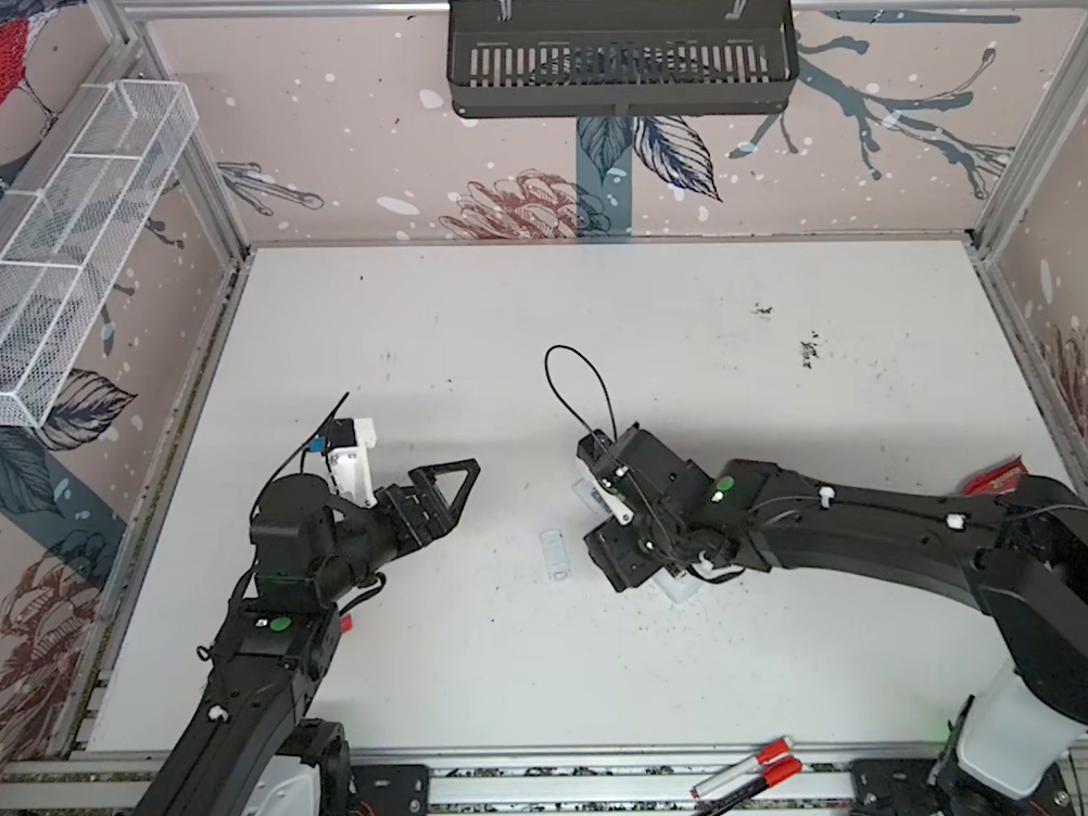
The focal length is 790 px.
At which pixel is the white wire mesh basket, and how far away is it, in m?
(15, 344), 0.729 m
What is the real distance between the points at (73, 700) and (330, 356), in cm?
48.6
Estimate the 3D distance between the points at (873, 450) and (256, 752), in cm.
76.9
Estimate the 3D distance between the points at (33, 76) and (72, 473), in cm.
44.3
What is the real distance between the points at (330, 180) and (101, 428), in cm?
47.6
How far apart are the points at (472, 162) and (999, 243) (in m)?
0.842
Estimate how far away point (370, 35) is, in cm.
103.5
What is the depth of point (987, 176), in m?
1.200
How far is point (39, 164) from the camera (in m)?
0.833
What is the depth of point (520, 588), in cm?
89.7
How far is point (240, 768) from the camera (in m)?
0.523
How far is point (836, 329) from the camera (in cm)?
112.5
